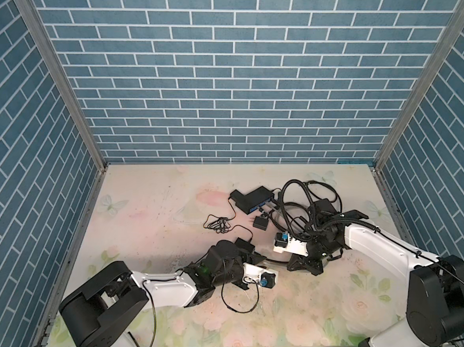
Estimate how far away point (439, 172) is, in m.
0.930
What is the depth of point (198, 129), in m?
1.144
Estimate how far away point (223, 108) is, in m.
1.066
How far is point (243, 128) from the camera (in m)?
1.140
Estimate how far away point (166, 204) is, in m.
1.109
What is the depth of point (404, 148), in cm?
110.8
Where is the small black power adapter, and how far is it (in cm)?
(260, 222), 103.7 cm
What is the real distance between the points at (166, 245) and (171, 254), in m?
0.043
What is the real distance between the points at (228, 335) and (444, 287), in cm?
54.0
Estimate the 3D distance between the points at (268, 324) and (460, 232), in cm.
61.3
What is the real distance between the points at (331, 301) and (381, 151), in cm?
69.8
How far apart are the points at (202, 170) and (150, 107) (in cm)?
32.7
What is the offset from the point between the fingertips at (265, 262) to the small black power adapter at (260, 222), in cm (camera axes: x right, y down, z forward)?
0.7, -9.4, 19.1
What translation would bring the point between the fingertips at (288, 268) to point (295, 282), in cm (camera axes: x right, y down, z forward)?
3.2, 6.1, 5.8
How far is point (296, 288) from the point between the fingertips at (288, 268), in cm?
9.5
